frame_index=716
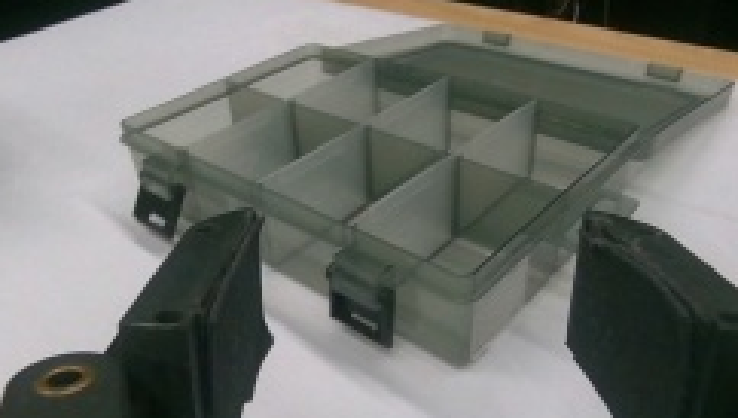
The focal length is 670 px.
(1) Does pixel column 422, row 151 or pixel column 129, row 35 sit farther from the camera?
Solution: pixel column 129, row 35
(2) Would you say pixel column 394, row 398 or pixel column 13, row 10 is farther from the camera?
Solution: pixel column 13, row 10
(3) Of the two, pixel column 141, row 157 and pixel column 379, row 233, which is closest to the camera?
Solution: pixel column 379, row 233
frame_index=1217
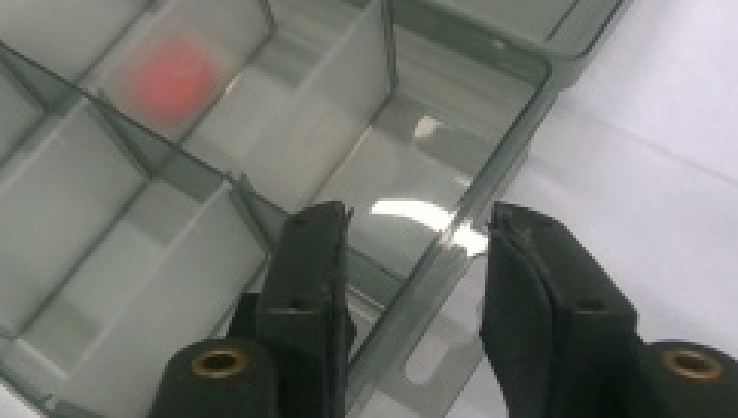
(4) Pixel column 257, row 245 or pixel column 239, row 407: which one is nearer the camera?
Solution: pixel column 239, row 407
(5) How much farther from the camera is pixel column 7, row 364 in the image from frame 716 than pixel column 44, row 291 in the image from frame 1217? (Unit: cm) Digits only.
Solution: 5.2
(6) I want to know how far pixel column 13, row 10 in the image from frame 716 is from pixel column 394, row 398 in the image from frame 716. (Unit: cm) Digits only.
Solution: 107.1
